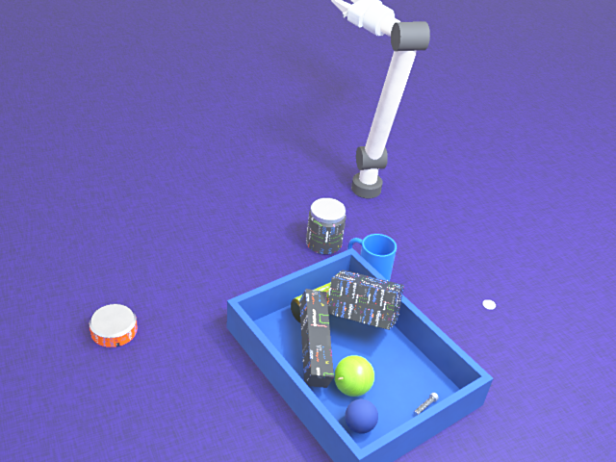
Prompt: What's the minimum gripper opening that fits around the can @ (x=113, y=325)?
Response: 0.08 meters.

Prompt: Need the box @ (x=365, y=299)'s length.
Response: 0.13 meters.

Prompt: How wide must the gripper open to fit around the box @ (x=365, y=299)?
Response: 0.09 meters.

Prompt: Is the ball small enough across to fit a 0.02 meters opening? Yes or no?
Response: No.

